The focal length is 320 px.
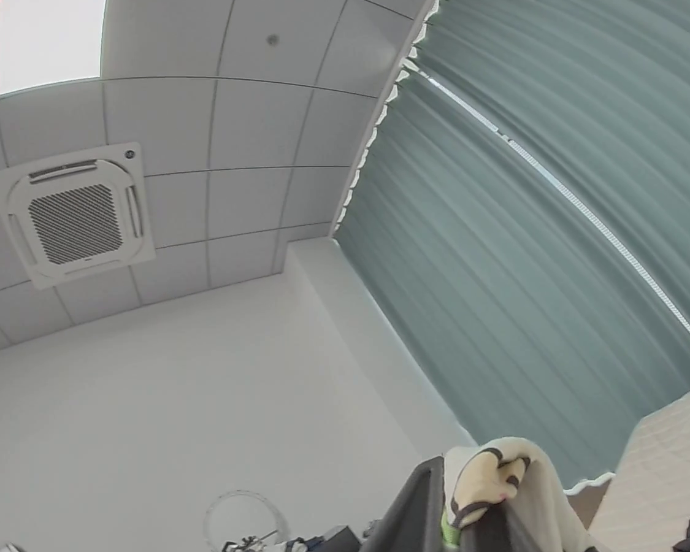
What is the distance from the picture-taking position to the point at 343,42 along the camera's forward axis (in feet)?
5.728

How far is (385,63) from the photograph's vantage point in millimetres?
1972

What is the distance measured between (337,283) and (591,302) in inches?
79.38

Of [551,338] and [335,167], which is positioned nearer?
[551,338]

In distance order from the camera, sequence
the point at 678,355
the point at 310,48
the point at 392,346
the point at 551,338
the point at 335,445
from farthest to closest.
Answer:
the point at 392,346 > the point at 335,445 > the point at 310,48 > the point at 551,338 > the point at 678,355

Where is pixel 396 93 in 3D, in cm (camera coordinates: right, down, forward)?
(30.6, -131.6, 211.1)

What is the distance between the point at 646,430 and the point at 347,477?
1.916 m

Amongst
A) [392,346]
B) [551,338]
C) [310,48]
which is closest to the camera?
[551,338]

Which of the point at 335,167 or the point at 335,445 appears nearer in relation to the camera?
the point at 335,445

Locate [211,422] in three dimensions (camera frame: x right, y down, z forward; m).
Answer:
(-0.979, 0.985, 2.114)

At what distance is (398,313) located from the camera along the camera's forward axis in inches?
99.07

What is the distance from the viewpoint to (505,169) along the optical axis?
58.49 inches

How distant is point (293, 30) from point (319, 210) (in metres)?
1.497

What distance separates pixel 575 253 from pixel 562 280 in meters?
0.160

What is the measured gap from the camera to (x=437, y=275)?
2071 mm

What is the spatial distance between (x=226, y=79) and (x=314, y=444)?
7.778 feet

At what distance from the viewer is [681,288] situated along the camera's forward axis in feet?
2.684

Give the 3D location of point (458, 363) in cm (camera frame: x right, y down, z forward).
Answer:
(77.0, 61.1, 205.0)

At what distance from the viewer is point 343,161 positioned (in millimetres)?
2531

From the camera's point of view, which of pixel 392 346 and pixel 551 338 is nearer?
pixel 551 338

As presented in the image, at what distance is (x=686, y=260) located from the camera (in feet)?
2.590

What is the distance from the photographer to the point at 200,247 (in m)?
2.494

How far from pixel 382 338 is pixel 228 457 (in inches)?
56.16
